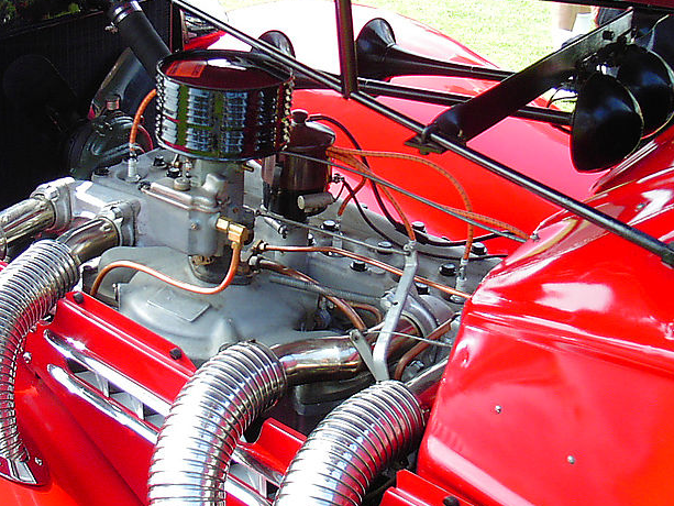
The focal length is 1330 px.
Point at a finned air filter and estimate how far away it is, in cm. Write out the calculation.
Position in the image: (223, 105)
Opposite edges: (157, 99), (289, 111)
Apparent size = √((289 − 157)² + (111 − 99)²) = 133 px
Real size ≈ 18.9 cm
Distance from the camera = focal length × real size / apparent size = 1330 × 18.9 / 133 = 189.0 cm
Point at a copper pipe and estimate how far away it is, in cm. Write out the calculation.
Position in the image: (362, 257)
Opposite edges: (260, 242), (470, 294)
Apparent size = √((470 − 260)² + (294 − 242)²) = 216 px
Real size ≈ 31.9 cm
Distance from the camera = focal length × real size / apparent size = 1330 × 31.9 / 216 = 196.4 cm
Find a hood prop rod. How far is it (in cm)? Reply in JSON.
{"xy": [423, 132], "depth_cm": 160.7}
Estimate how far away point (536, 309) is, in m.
1.53
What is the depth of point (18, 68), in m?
2.46
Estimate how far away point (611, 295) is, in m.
1.48
